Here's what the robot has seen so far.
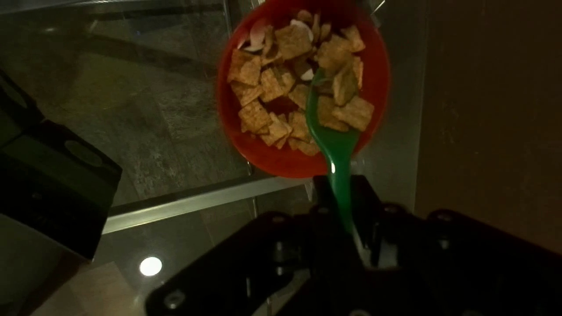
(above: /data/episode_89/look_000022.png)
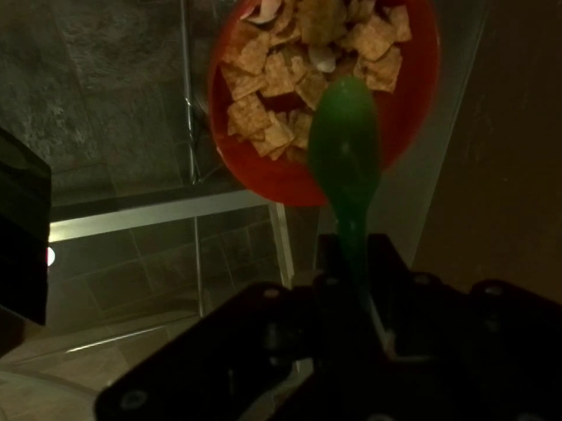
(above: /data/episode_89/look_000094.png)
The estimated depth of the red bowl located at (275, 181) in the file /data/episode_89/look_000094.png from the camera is 9.4 in.
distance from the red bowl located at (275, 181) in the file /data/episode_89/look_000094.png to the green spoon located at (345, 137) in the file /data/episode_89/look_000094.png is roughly 3.2 in
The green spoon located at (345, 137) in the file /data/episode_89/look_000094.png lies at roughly 6.4 in from the camera.
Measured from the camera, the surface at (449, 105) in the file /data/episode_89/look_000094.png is 11.2 in away.
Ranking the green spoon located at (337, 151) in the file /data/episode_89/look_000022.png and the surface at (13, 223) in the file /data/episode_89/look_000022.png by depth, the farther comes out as the green spoon located at (337, 151) in the file /data/episode_89/look_000022.png.
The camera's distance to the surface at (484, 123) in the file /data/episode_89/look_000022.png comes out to 12.2 in.
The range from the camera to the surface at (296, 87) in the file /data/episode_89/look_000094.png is 8.5 in.
